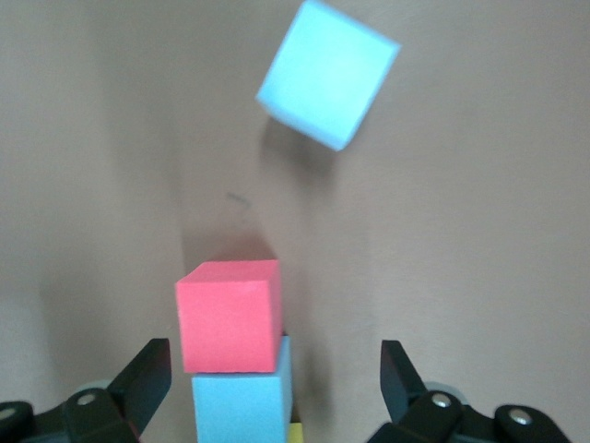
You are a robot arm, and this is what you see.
- Up or down in image to aim the gripper at the pink block near (228, 300): Up
- distance, fingertips to the light blue block near (244, 408): 9.0cm
- gripper advance needed to reach the pink block near (228, 300): 5.6cm
- lateral move to align with the pink block near (228, 300): Left by 3.3cm
